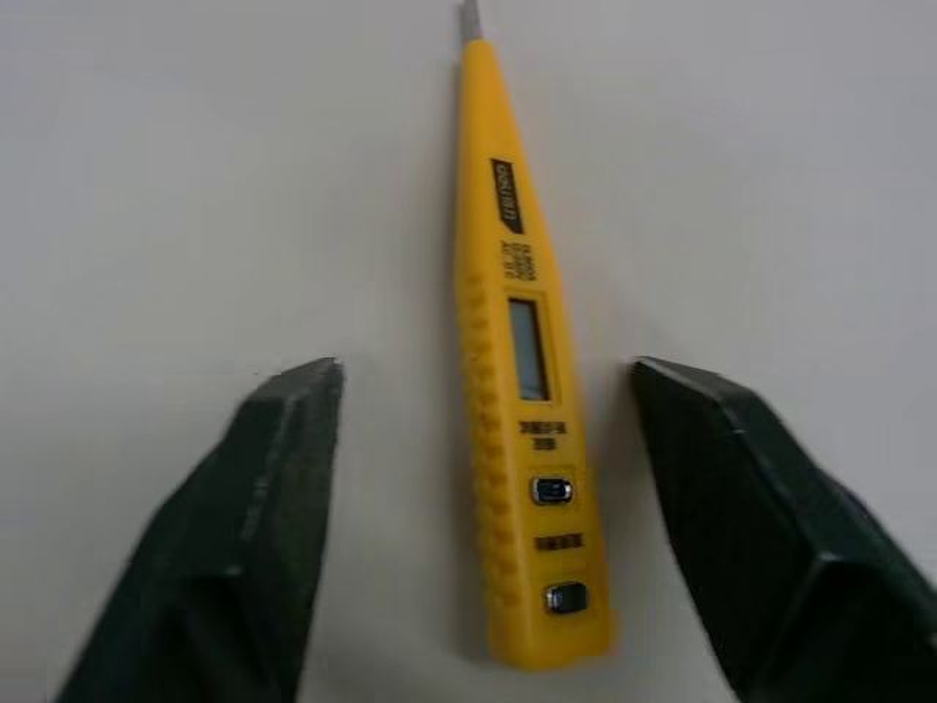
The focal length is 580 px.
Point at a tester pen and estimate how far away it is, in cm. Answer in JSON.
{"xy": [507, 438], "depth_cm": 8.3}
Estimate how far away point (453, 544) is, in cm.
8.6
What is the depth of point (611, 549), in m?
0.087
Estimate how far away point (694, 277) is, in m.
0.102
